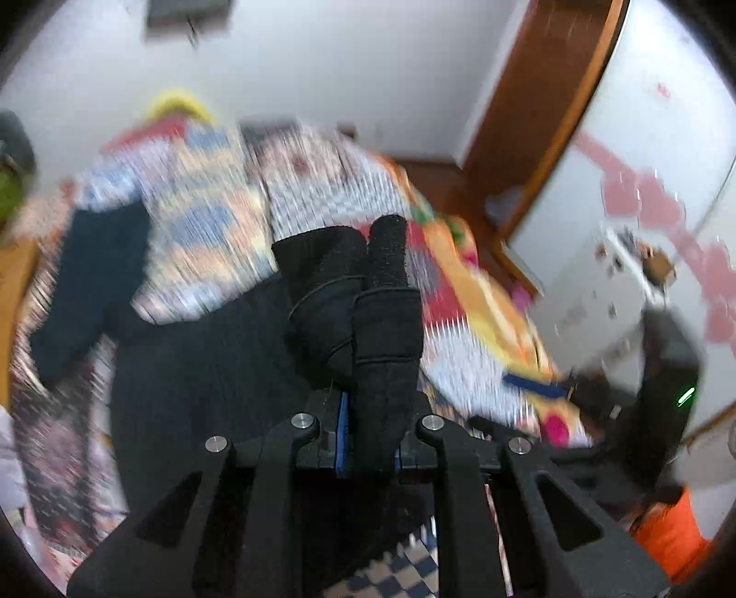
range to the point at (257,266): 0.34m.
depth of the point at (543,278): 1.22m.
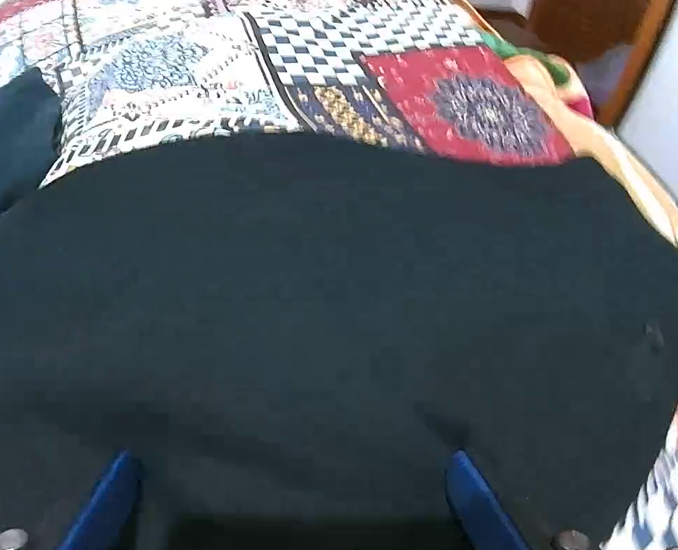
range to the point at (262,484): 0.11m.
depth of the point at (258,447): 0.11m.
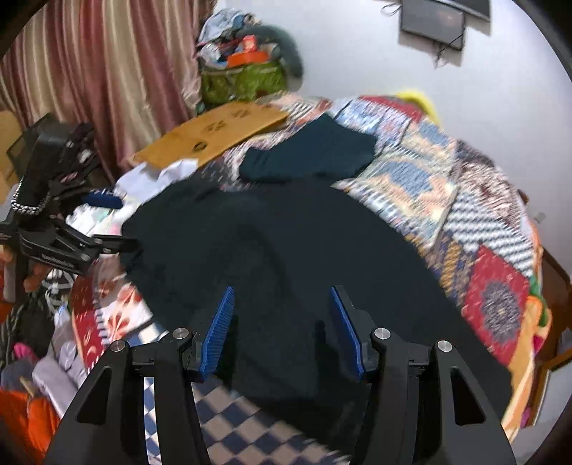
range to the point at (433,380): 0.05m.
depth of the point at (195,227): 0.24m.
